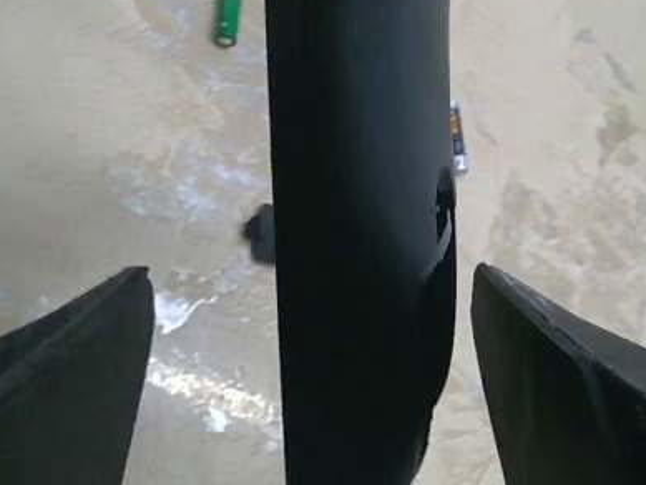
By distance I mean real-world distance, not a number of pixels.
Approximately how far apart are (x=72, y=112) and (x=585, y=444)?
9.09 inches

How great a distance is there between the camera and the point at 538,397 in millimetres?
102

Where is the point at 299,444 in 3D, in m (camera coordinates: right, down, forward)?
(-0.004, 0.034, 0.111)

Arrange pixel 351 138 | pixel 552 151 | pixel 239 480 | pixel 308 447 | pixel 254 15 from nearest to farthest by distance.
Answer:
pixel 351 138 → pixel 308 447 → pixel 239 480 → pixel 254 15 → pixel 552 151

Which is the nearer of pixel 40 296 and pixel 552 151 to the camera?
pixel 40 296

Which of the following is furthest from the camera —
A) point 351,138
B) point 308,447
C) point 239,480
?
point 239,480

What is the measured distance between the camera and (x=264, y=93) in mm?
309

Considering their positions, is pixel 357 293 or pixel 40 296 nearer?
pixel 357 293

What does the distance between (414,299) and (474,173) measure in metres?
0.29

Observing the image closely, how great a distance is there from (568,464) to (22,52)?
244 mm

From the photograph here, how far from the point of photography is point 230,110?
11.66 inches

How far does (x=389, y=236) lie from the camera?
94mm

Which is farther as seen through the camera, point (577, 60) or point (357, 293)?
point (577, 60)

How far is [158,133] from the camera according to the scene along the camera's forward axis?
0.901 ft

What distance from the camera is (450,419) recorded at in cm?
32.5

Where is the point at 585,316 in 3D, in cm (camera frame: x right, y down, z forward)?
(15.9, 4.4, 39.9)

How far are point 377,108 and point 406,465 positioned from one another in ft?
0.21

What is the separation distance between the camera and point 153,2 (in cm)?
28.7

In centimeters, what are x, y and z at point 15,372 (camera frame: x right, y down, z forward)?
(-4.1, 1.7, 8.7)

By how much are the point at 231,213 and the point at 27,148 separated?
86mm

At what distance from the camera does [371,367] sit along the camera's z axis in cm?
10.2

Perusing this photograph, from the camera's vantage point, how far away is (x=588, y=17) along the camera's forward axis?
0.49m

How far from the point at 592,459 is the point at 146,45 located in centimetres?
25.3
